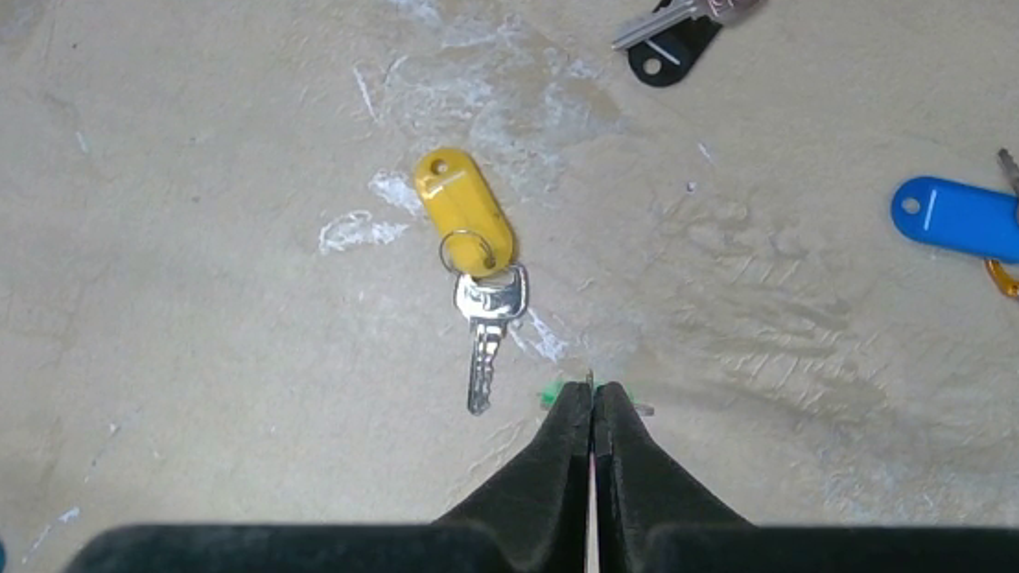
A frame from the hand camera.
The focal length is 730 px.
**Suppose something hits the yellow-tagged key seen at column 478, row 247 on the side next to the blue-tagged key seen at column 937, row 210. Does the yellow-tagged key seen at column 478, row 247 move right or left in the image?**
left

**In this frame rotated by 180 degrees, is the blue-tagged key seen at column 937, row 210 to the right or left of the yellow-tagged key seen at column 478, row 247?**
left

